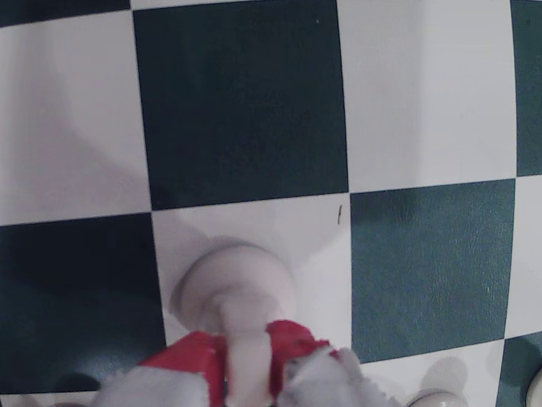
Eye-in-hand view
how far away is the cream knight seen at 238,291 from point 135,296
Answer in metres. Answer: About 0.021 m
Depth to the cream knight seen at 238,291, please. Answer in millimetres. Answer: About 123 mm
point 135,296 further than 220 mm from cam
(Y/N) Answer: N
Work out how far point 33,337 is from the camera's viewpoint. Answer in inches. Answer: About 5.0 in
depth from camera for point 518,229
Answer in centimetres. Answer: About 13.7 cm
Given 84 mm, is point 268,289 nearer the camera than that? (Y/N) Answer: N
